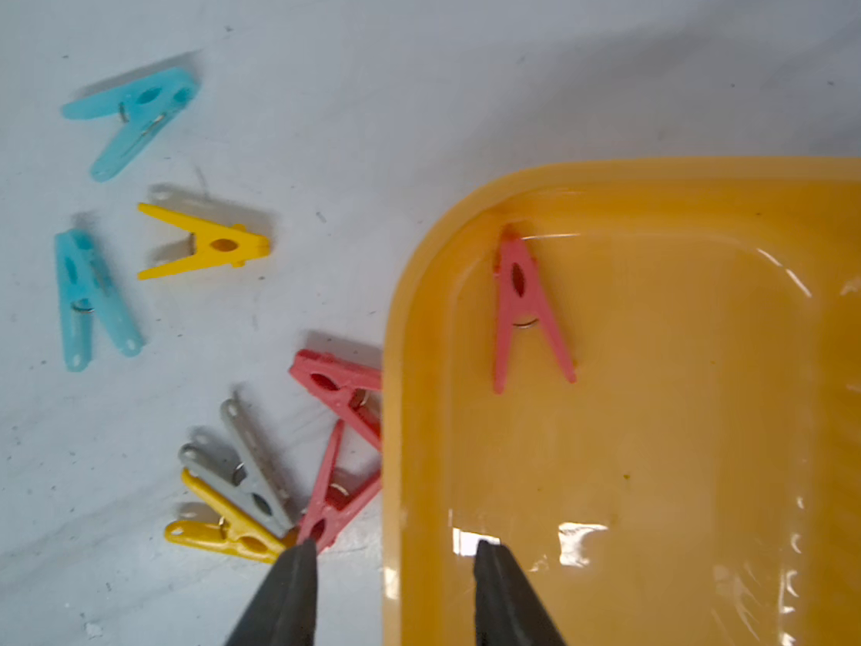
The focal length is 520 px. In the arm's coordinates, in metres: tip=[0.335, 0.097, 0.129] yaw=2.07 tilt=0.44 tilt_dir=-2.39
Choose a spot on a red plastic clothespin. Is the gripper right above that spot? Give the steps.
Red plastic clothespin: at (334, 508)
Where the gripper would land: (434, 406)
Gap right in the image ≈ -0.040 m
Gap up in the image ≈ -0.040 m
Image right, in the arm's axes = (cos(yaw), sin(yaw)) = (cos(2.07), sin(2.07)) = (-0.479, 0.878)
Image up, in the arm's axes = (-sin(yaw), cos(yaw)) = (-0.878, -0.479)
Move = gap right × image right + gap up × image up = -0.040 × (-0.479, 0.878) + (-0.040) × (-0.878, -0.479) = (0.054, -0.016) m
New position = tip + move = (0.335, 0.097) + (0.054, -0.016) = (0.389, 0.081) m
Distance to move = √(0.054² + (-0.016)²) = 0.056 m
Lined up (within 0.02 m)? 0.056 ≥ 0.02, so no
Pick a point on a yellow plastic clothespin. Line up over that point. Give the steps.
Yellow plastic clothespin: at (222, 246)
Where the gripper would land: (434, 406)
Gap right in the image ≈ -0.087 m
Gap up in the image ≈ 0.059 m
Image right, in the arm's axes = (cos(yaw), sin(yaw)) = (cos(2.07), sin(2.07)) = (-0.479, 0.878)
Image up, in the arm's axes = (-sin(yaw), cos(yaw)) = (-0.878, -0.479)
Move = gap right × image right + gap up × image up = -0.087 × (-0.479, 0.878) + 0.059 × (-0.878, -0.479) = (-0.010, -0.105) m
New position = tip + move = (0.335, 0.097) + (-0.010, -0.105) = (0.325, -0.008) m
Distance to move = √((-0.010)² + (-0.105)²) = 0.105 m
Already lined up (within 0.02 m)? 0.105 ≥ 0.02, so no
